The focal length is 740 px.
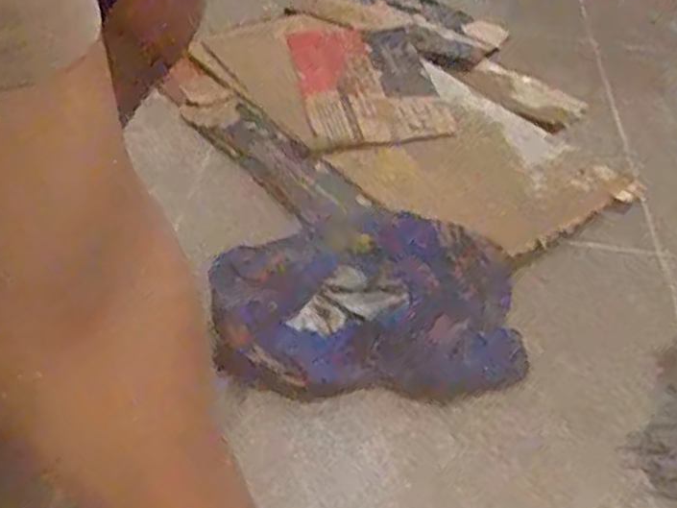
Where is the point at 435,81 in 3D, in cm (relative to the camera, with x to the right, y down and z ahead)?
(13.6, -24.2, 103.3)

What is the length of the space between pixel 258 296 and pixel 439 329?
0.527 ft

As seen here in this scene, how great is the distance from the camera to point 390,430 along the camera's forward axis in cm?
59.5

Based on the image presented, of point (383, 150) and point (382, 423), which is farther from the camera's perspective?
point (383, 150)

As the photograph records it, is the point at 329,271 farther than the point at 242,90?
No

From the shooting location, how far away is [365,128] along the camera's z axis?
0.894 m

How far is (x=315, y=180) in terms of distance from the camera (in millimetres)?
824

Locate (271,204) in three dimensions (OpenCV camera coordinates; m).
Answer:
(-0.072, -0.054, 0.798)

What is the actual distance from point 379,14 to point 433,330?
0.748 meters

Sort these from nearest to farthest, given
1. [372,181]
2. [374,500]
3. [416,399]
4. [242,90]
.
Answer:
[374,500] < [416,399] < [372,181] < [242,90]

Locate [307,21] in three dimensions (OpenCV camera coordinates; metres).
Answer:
(-0.046, -0.352, 1.123)

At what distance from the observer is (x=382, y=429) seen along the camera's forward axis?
0.595m

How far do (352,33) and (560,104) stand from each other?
0.317m

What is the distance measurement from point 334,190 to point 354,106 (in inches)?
6.75

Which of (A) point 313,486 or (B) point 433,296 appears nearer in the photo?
(A) point 313,486

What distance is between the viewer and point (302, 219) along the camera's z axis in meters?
0.747

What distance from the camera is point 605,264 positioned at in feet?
2.660

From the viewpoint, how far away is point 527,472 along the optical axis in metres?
0.582

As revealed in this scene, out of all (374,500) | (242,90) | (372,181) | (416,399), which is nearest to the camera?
(374,500)

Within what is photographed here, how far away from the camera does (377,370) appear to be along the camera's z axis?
62.0 cm

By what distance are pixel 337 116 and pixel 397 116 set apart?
82mm

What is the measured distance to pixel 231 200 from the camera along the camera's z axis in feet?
2.678

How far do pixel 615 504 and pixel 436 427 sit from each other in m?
0.147
